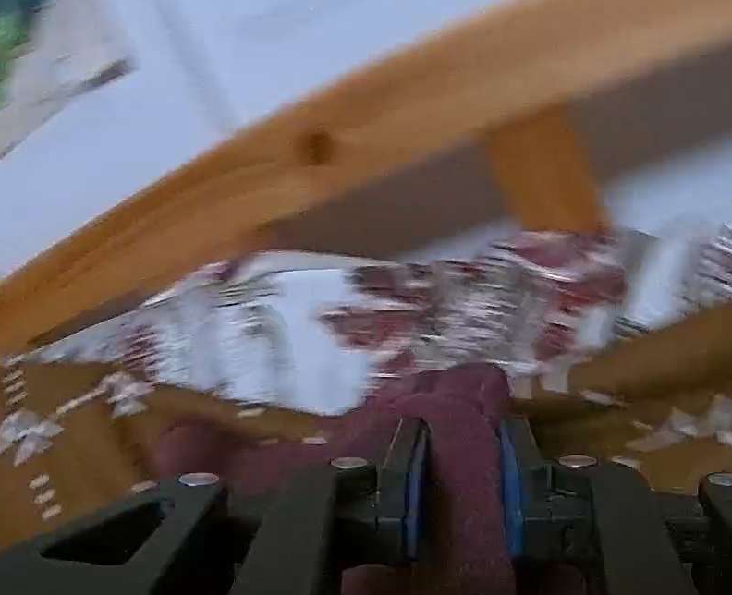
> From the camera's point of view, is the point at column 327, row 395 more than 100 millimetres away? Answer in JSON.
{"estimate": true}
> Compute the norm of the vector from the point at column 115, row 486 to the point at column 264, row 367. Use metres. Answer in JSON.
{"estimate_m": 0.104}
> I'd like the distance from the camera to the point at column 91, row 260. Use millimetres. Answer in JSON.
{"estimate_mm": 474}
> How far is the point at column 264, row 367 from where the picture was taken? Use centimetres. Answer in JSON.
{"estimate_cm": 37.2}
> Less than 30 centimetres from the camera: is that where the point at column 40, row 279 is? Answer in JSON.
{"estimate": false}
